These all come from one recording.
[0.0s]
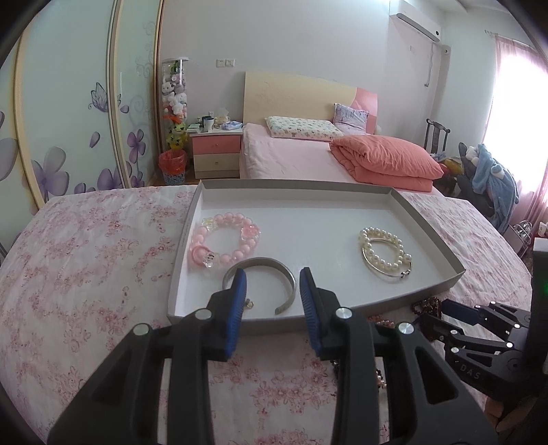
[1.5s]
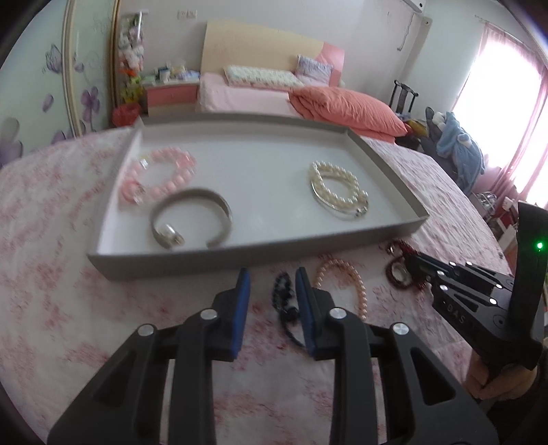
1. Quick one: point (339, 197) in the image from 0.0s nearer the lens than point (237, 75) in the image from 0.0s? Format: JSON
{"result": true}
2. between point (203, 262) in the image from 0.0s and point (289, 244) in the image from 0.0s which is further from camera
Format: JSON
{"result": "point (289, 244) in the image from 0.0s"}
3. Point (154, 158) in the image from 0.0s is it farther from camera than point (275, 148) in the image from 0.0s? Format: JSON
{"result": true}
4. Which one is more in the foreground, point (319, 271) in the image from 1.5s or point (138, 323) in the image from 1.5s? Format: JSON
{"result": "point (138, 323) in the image from 1.5s"}
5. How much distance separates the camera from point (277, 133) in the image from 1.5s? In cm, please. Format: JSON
{"result_cm": 29.0}
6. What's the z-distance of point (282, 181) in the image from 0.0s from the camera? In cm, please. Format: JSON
{"result_cm": 30.5}
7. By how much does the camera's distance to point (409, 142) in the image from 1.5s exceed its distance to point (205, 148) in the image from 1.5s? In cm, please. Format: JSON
{"result_cm": 165.4}
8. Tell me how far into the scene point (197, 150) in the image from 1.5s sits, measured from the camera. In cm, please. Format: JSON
{"result_cm": 23.2}
